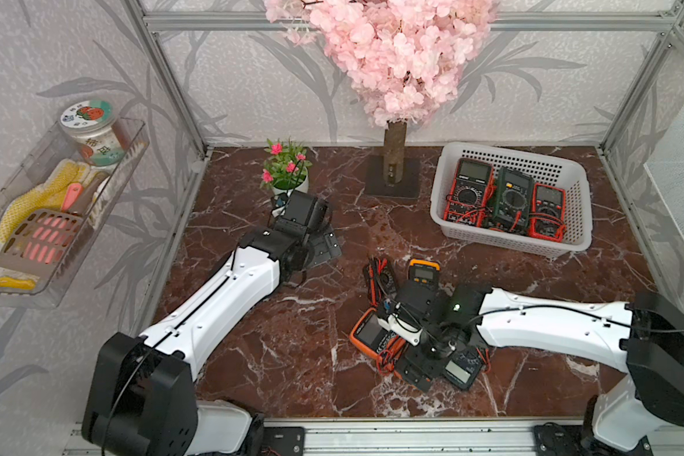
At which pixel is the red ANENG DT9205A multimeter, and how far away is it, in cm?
(469, 200), 100.3 cm
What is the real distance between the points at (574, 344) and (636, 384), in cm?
6.9
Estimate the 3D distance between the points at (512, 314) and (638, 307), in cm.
14.2
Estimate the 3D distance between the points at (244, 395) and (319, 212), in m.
0.411
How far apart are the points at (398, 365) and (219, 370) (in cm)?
37.2
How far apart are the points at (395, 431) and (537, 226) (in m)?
0.517
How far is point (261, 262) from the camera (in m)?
0.563
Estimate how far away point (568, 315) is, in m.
0.502
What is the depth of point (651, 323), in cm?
49.3
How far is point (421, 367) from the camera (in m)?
0.704
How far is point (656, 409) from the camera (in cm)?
46.5
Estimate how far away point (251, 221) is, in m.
1.071
